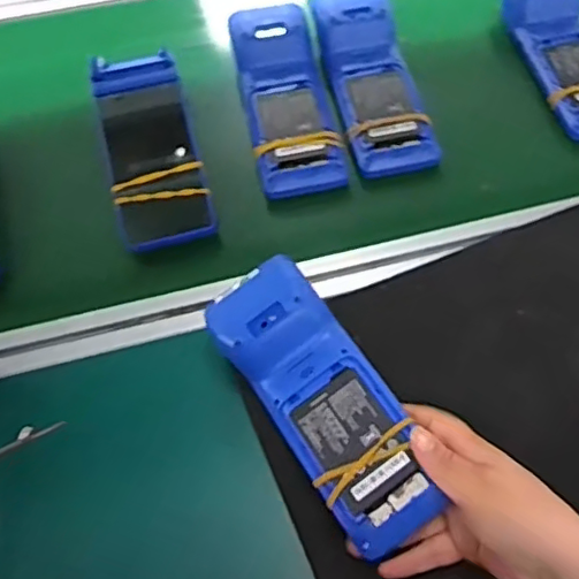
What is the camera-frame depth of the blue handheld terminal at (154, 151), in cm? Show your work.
Opposite edges: (128, 60), (173, 245)
Physical size parallel to the image plane ≈ 17.7 cm
Apparent size = √((173 − 128)² + (245 − 60)²) = 190 px
Focal length ≈ 680 px
Depth = focal length × physical size / apparent size = 680 × 17.7 / 190 = 63.3 cm
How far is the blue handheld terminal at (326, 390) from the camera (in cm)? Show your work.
Opposite edges: (245, 275), (417, 533)
Physical size parallel to the image plane ≈ 22.2 cm
Apparent size = √((417 − 245)² + (533 − 275)²) = 310 px
Depth = focal length × physical size / apparent size = 680 × 22.2 / 310 = 48.7 cm
